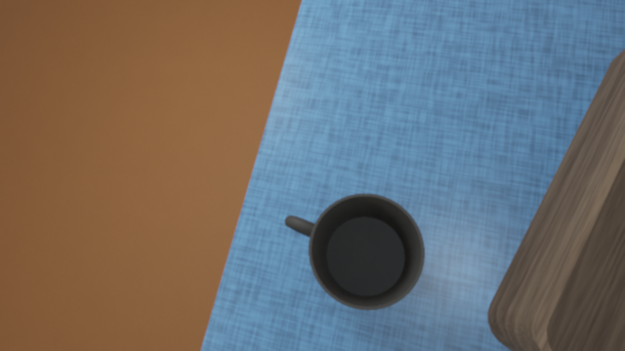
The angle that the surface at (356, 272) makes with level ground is 0°.
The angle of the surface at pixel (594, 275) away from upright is 90°.
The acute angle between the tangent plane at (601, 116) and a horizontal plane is 90°.
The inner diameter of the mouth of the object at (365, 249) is 8.0 centimetres.
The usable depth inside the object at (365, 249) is 8.1 centimetres.
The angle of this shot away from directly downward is 18°.
